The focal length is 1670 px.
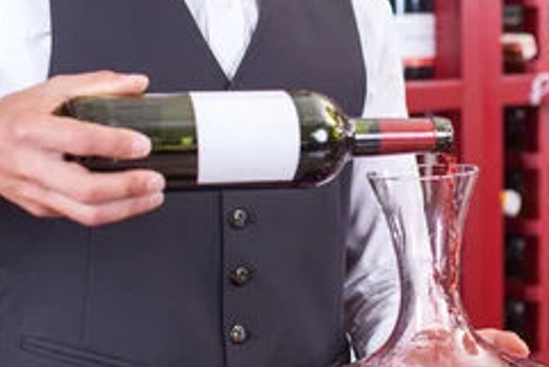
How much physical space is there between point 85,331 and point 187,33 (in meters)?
0.32

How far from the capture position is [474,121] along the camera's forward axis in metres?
2.77

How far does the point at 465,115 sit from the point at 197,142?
159 cm

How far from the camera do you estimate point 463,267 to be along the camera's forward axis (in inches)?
109

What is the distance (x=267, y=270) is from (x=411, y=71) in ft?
3.73

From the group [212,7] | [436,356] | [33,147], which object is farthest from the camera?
[212,7]

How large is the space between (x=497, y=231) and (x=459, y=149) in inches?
6.2

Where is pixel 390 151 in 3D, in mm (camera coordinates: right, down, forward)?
(91, -25, 1310)

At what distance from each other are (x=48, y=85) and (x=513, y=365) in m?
0.51

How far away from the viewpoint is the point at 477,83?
2774 mm

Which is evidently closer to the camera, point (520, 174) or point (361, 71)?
point (361, 71)

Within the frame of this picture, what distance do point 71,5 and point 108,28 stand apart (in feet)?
0.14

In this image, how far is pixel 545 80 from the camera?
2.88 metres

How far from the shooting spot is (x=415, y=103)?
2677 mm

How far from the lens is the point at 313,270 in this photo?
70.9 inches

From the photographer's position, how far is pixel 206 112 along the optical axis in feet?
3.99

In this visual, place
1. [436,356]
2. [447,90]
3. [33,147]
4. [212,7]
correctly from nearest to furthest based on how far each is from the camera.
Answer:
[33,147] → [436,356] → [212,7] → [447,90]

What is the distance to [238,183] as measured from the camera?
49.1 inches

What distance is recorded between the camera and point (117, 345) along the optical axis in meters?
1.70

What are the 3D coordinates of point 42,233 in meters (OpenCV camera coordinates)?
(-0.23, 0.05, 1.70)

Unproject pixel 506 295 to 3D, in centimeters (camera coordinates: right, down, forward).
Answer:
(42, 20, 301)

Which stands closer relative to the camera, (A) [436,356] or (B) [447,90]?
(A) [436,356]

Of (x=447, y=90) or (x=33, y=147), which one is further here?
(x=447, y=90)
